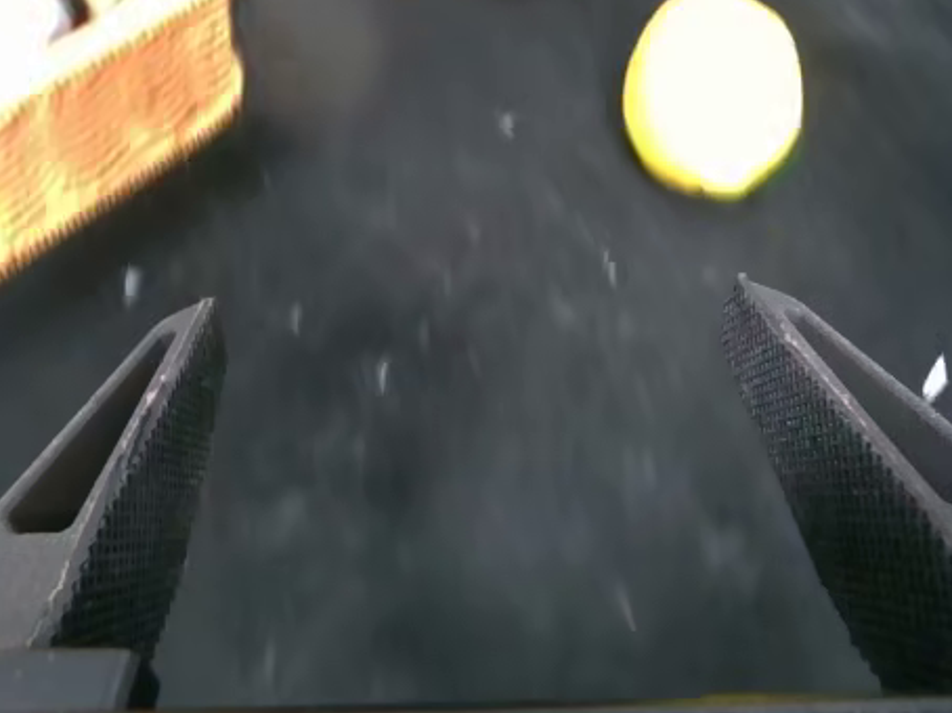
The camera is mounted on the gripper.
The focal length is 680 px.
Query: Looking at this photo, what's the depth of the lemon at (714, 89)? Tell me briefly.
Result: The distance from the camera to the lemon at (714, 89) is 10.1 inches.
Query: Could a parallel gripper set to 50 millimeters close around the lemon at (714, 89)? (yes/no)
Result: No
